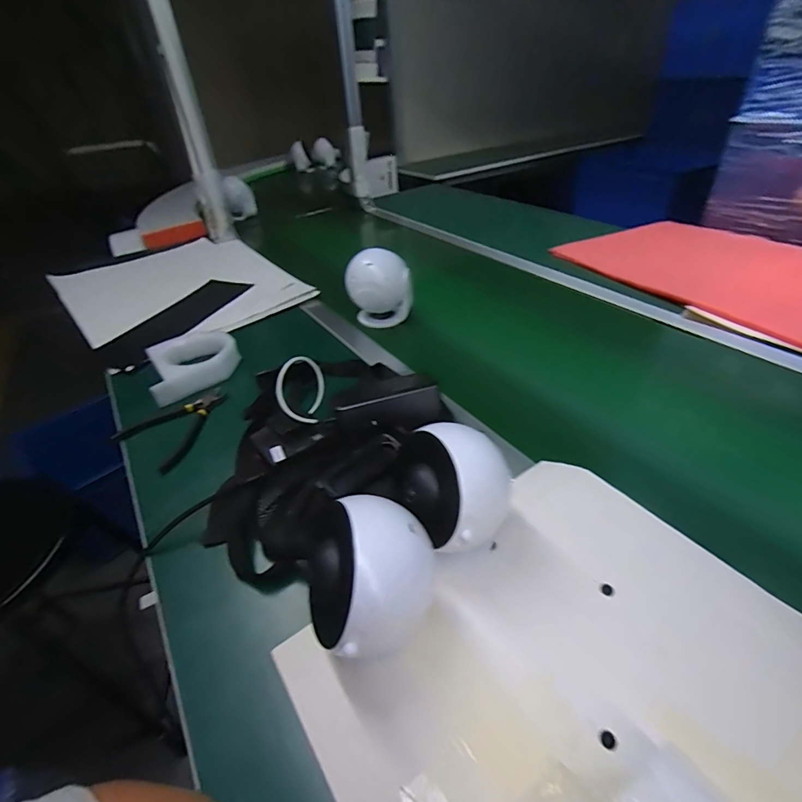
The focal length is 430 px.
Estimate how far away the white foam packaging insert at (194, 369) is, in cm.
66.0
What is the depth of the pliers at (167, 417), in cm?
57.1
